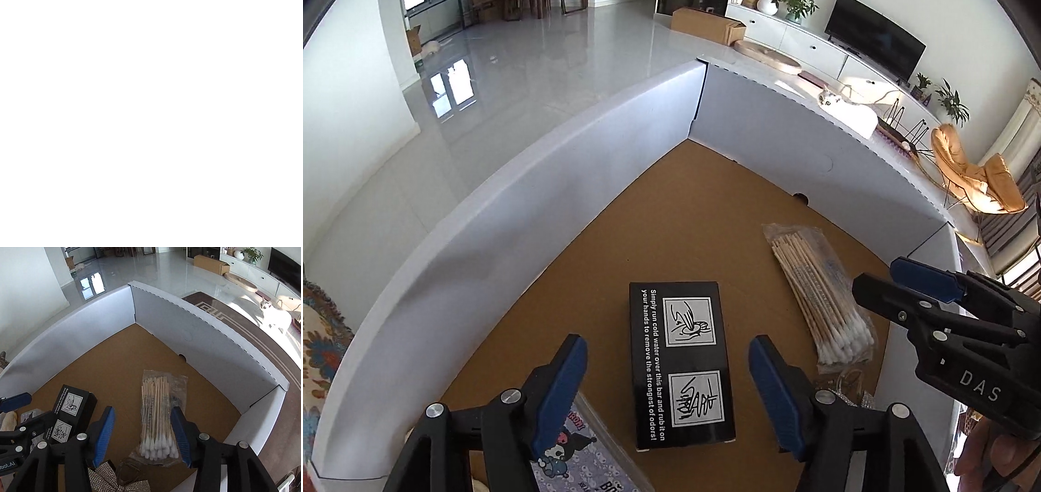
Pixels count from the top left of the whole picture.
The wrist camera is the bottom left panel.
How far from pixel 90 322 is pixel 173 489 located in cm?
30.4

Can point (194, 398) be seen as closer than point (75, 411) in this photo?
No

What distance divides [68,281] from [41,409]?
10.267 ft

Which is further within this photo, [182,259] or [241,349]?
[182,259]

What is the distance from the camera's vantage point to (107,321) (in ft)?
0.855

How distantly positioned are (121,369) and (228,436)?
202 mm

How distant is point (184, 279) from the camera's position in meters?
1.682

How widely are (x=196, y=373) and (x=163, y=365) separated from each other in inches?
2.30

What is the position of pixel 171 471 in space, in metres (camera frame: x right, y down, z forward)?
(0.030, 0.132, 0.145)

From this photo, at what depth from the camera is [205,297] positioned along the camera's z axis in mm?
365

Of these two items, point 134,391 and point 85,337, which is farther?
point 85,337

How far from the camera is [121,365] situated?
9.52 inches

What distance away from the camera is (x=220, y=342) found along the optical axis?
0.156 meters

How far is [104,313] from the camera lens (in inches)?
9.58

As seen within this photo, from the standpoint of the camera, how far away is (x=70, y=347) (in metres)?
0.239

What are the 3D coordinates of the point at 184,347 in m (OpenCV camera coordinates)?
(0.056, -0.037, 0.223)

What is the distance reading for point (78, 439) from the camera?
67 millimetres

